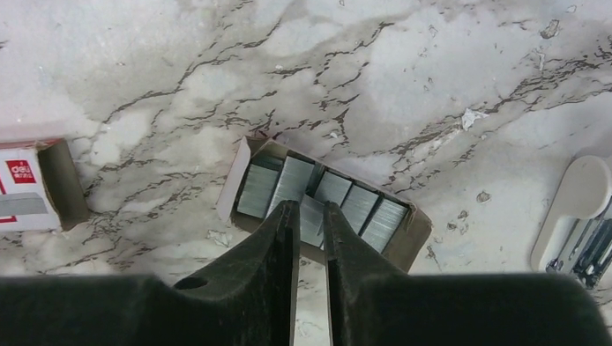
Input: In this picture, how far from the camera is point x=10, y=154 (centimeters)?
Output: ~15.3 cm
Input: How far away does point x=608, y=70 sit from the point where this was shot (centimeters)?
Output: ~14.3 cm
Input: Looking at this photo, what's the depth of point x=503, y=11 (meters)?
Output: ~0.137 m
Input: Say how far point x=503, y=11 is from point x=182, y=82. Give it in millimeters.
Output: ~127 mm
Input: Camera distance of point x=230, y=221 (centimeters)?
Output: ~17.7 cm
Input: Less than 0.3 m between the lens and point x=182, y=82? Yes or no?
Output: yes
